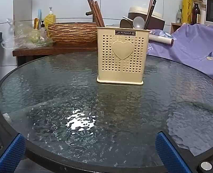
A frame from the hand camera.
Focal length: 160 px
Q1. Relative to the camera, is the spot at pixel (60,53) nearer than the utensil holder at (123,55)? (yes/no)
A1. No

Q2. Distance from camera to the spot at pixel (187,80): does it exceed 1000 mm? (yes/no)
A2. No

Q3. How far from the camera would you say the spot at pixel (109,46) is, in millimeters? Leave out the unit.
A3. 421

Q4. From where this photo was taken, how far away is the spot at pixel (139,119), in millimeters? Leave out the unit.
A4. 310

Q5. What is the true 3D distance from the utensil holder at (123,55) to the spot at pixel (109,46), in millimeters? Leave out the unit.
A5. 43

